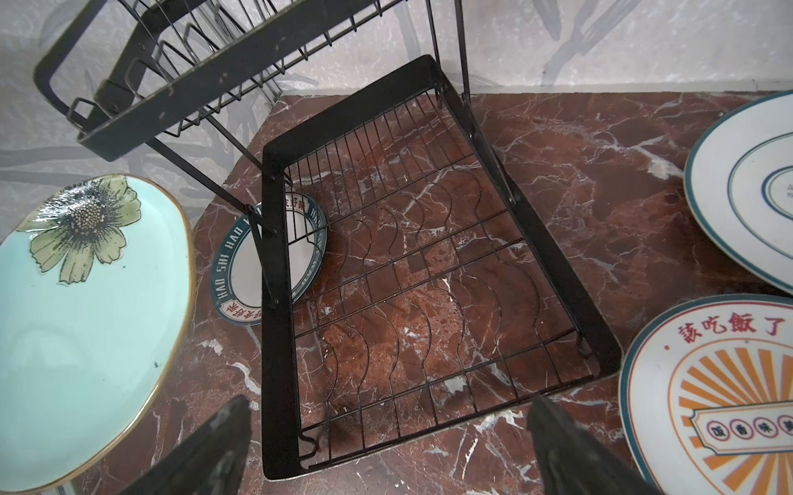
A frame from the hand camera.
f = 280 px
To drop the pale green plate @ <89, 334> out of the shot soonest, which way should the camera pan, right or left?
right
If a spotlight crossed the photo starting at the right edge, would it light the pale green plate @ <89, 334> before or after lighting the centre?
after
